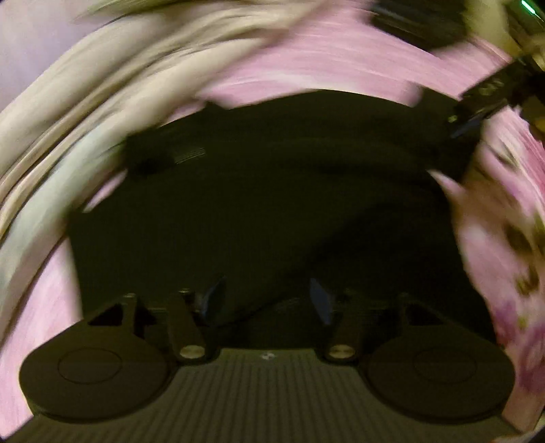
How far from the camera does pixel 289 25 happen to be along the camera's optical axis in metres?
0.47

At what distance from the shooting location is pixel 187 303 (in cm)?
9.1

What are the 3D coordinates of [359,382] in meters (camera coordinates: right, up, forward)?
(0.021, -0.038, 0.048)

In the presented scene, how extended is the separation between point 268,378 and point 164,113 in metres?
0.41

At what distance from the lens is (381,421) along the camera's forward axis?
0.04 m

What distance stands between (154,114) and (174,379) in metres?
0.41

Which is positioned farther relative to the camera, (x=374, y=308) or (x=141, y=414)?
(x=374, y=308)

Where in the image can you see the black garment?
[272, 190]

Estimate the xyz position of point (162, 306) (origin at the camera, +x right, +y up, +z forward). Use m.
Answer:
(-0.042, -0.033, 0.087)

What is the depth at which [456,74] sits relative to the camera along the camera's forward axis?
1.119ft

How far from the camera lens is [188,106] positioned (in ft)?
1.24

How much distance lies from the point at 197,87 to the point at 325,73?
8.84 inches

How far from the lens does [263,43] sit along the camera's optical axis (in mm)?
444

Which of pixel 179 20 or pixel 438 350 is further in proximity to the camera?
pixel 179 20

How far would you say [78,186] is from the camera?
0.30 m

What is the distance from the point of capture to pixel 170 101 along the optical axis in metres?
0.36

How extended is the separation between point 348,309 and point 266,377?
4.4cm

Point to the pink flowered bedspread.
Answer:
[306,57]

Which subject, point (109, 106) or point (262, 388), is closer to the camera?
point (262, 388)
